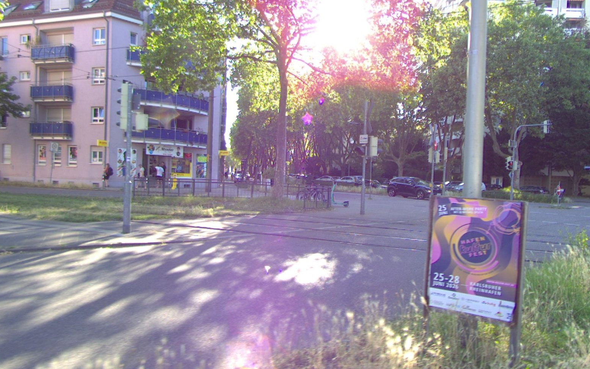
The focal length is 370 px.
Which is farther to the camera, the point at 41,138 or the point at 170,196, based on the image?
the point at 41,138

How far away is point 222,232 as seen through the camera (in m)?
9.08

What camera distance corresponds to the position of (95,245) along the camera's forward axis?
7.24 metres

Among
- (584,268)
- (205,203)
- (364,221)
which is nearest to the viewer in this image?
(584,268)

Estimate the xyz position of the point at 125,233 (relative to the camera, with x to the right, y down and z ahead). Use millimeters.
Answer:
(-3722, 1030, 8224)

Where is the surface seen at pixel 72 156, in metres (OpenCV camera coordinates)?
(-16.72, -2.06, 28.20)

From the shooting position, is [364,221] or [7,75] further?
[7,75]

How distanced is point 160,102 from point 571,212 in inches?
1052

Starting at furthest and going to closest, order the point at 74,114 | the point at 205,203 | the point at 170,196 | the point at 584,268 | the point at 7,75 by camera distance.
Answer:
the point at 7,75
the point at 74,114
the point at 170,196
the point at 205,203
the point at 584,268

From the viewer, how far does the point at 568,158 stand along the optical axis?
1800 inches

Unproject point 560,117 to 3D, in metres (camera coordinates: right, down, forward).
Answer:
(30.55, -7.42, 42.72)

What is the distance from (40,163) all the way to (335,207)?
25.0 meters

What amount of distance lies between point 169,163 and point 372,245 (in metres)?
25.4

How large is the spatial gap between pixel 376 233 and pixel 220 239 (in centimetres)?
406

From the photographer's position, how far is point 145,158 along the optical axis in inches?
1250

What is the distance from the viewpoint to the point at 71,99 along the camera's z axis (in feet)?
91.8

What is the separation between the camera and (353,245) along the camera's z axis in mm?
8166

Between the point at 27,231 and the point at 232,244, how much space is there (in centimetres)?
449

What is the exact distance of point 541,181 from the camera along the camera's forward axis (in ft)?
182

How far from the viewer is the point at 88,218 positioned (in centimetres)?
1075

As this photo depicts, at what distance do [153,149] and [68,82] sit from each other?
7543 mm

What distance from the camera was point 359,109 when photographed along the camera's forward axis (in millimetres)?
16904

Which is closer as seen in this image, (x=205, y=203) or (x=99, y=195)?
(x=205, y=203)
